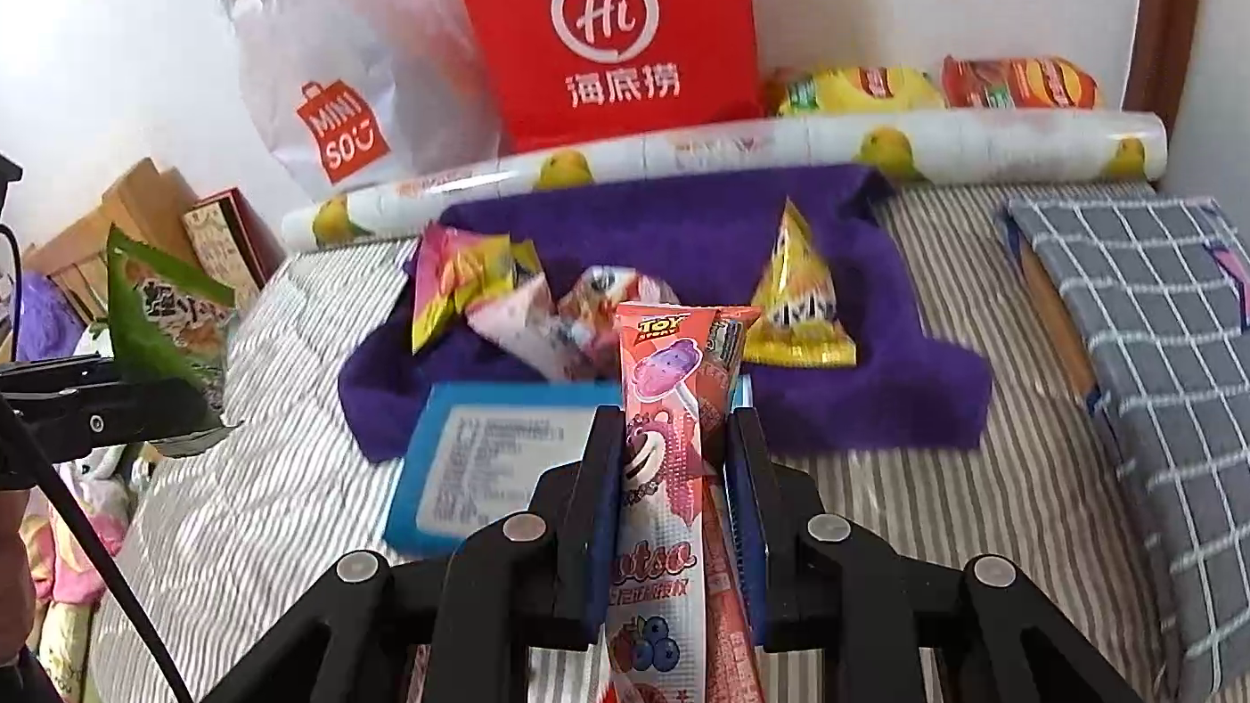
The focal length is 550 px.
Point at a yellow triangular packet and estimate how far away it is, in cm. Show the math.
Position in the image: (800, 300)
Opposite edges: (800, 214), (800, 368)
Size in pixels = 368 - 214 = 154 px
Physical size ≈ 8.5 cm
Depth = focal length * physical size / size in pixels = 550 * 8.5 / 154 = 30.4 cm
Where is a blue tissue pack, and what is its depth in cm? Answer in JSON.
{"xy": [486, 461], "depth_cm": 21.7}
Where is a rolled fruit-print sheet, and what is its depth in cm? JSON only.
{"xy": [976, 141], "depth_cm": 37.8}
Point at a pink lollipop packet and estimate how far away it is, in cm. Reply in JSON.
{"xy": [665, 478], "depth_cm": 10.0}
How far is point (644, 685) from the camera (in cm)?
7.7
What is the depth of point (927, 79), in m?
0.510
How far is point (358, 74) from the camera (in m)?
0.390
